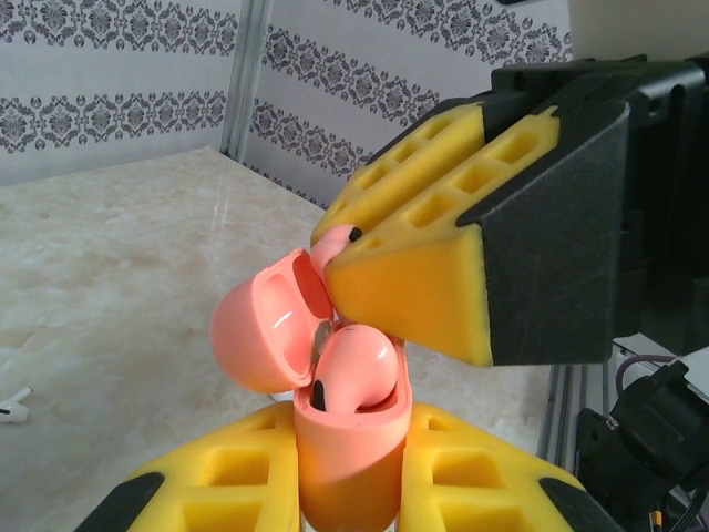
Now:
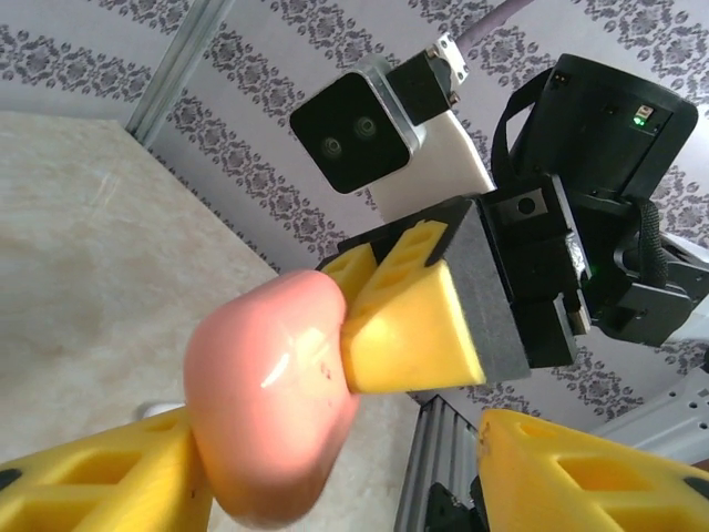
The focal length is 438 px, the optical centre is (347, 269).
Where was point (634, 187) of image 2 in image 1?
moved
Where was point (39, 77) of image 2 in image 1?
[140, 128]
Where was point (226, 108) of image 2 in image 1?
[293, 101]
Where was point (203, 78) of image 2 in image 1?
[267, 82]
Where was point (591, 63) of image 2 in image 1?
moved
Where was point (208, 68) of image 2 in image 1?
[269, 71]
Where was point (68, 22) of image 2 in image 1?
[147, 75]
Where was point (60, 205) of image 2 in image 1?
[174, 223]
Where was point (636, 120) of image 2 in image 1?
out of view
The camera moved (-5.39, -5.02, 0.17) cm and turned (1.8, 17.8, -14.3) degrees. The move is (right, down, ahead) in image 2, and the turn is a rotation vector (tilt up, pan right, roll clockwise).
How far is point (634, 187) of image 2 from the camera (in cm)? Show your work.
In image 1: it moved, so can't triangulate
Depth ≈ 21.5 cm
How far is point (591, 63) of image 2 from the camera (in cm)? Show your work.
In image 1: it moved, so can't triangulate
Depth ≈ 18.9 cm
